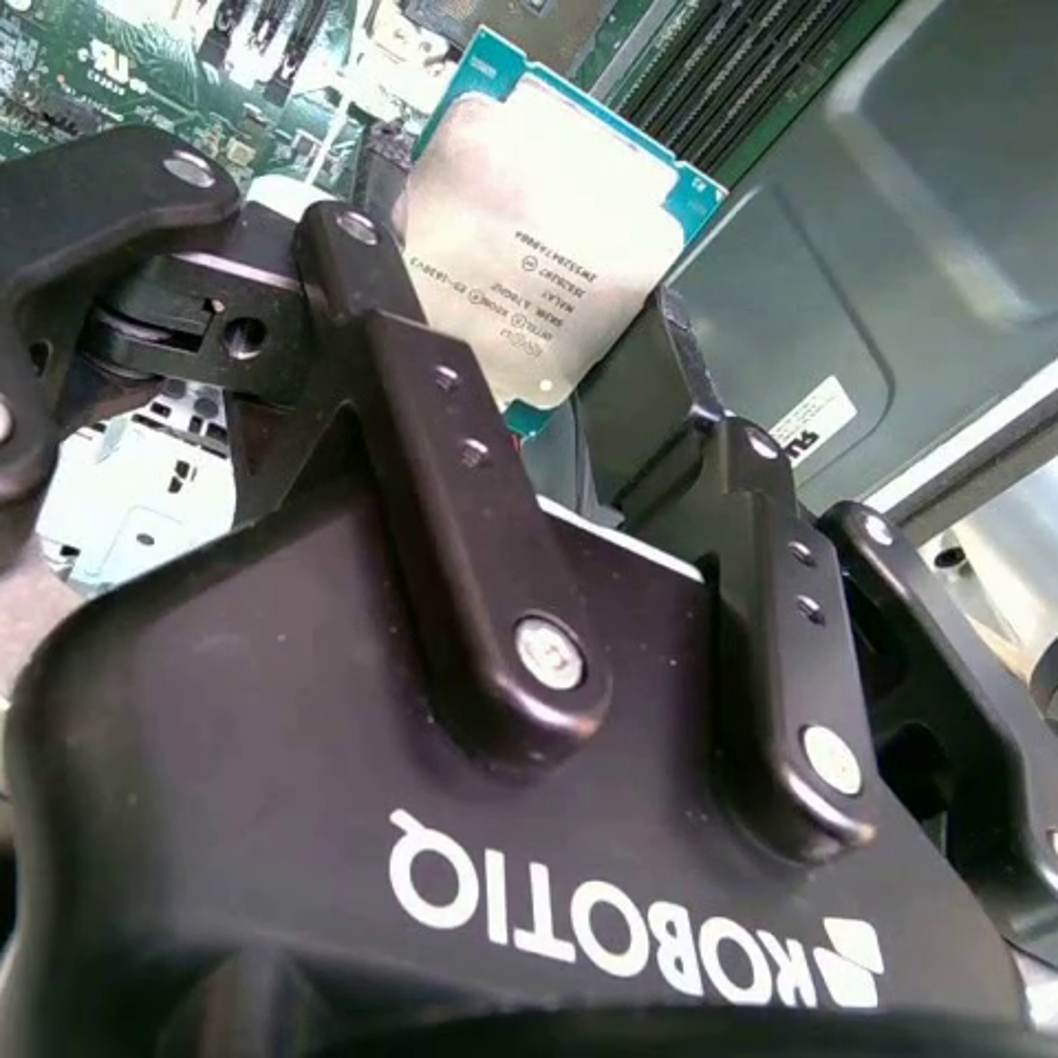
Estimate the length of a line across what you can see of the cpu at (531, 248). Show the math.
Real size: about 4.1 cm
Endpoints: (412, 167), (634, 319)
Size in pixels = sqrt((634 - 412)^2 + (319 - 167)^2) = 269 px
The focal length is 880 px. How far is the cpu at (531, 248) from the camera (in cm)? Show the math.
Distance = focal length * real size / size in pixels = 880 * 4.1 / 269 = 13.4 cm
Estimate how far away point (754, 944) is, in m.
0.061
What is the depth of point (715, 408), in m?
0.119
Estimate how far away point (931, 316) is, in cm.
19.3
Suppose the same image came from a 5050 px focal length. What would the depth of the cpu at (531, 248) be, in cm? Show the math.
Distance = focal length * real size / size in pixels = 5050 * 4.1 / 269 = 77.0 cm
